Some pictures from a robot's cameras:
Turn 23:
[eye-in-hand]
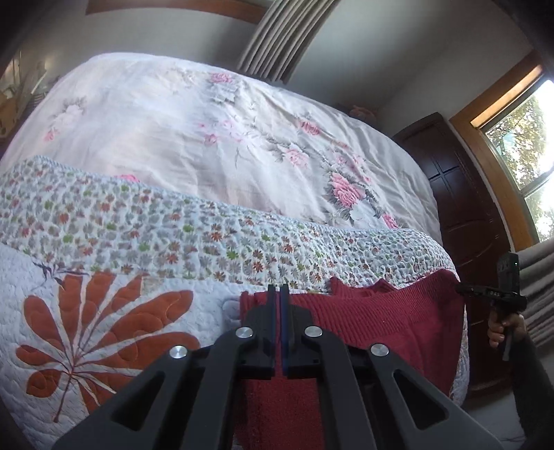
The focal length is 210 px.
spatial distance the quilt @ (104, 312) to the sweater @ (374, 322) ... 11 inches
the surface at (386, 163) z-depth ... 34 inches
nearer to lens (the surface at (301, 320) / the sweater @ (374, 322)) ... the surface at (301, 320)
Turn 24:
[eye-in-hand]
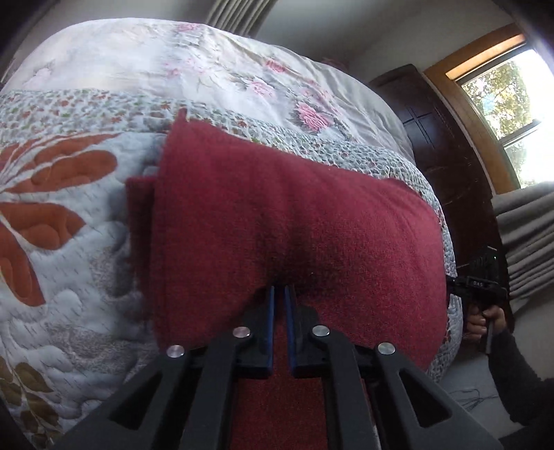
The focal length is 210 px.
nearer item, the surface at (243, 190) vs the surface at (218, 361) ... the surface at (218, 361)
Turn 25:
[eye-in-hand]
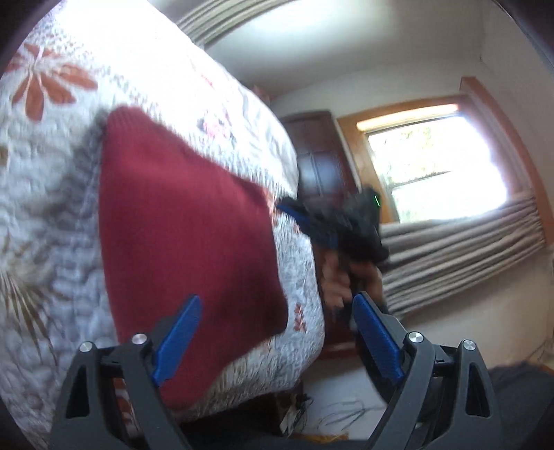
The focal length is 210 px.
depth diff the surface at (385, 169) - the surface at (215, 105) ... 25 inches
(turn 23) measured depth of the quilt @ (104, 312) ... 5 inches
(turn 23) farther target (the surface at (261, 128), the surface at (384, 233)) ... the surface at (261, 128)
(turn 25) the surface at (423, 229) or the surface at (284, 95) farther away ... the surface at (284, 95)
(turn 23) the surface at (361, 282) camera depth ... 15 inches
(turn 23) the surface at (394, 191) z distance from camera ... 31 inches
